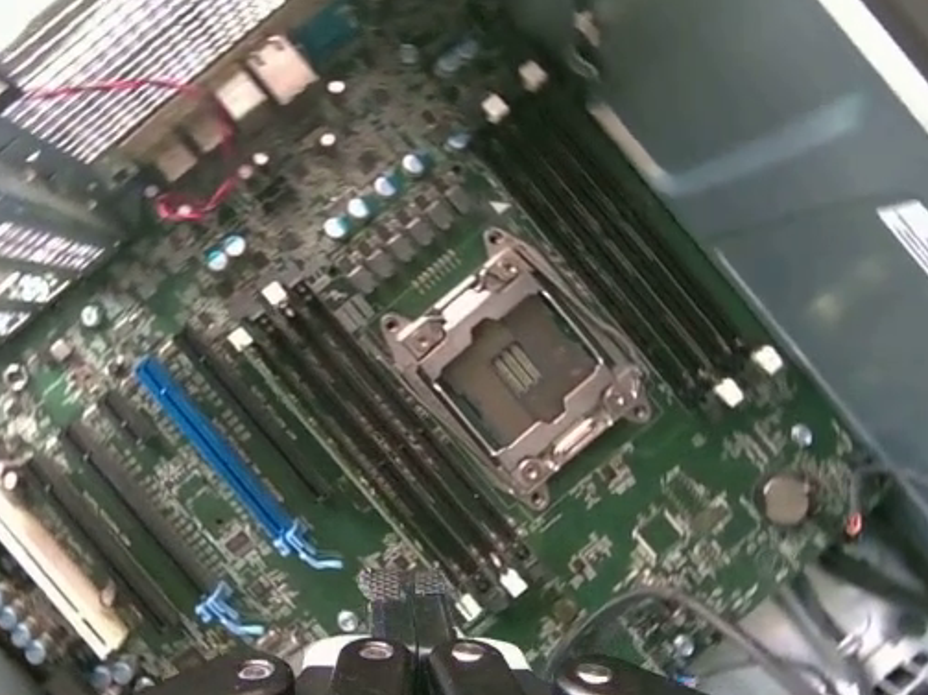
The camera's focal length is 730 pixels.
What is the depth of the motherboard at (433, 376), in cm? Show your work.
True span ≈ 31.2 cm
Endpoints: (62, 661), (659, 203)
Span in pixels = sqrt((659 - 62)^2 + (661 - 203)^2) = 752 px
Depth = focal length * true span / span in pixels = 730 * 31.2 / 752 = 30.3 cm
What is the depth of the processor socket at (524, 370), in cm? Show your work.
True span ≈ 8.3 cm
Endpoints: (455, 289), (587, 443)
Span in pixels = sqrt((587 - 455)^2 + (443 - 289)^2) = 203 px
Depth = focal length * true span / span in pixels = 730 * 8.3 / 203 = 29.8 cm
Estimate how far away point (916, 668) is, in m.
0.306
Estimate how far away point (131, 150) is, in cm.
27.4
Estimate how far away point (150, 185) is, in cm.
28.8
